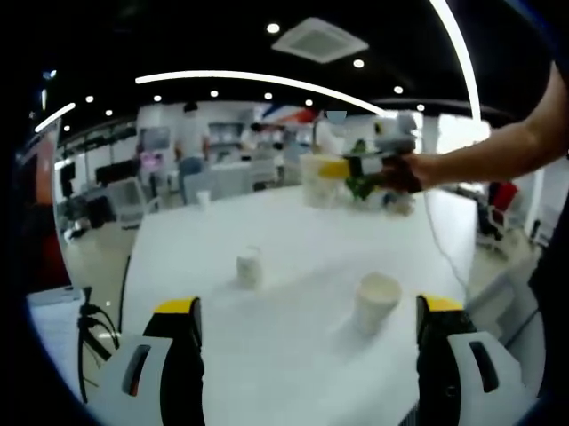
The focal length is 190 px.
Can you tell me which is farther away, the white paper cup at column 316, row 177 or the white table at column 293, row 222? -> The more distant is the white table.
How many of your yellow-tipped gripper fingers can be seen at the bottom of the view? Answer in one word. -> Two
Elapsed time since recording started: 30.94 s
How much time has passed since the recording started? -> 30.94 seconds have passed since the recording started.
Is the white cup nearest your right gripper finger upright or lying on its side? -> It is upright.
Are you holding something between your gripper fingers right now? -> No, nothing is held.
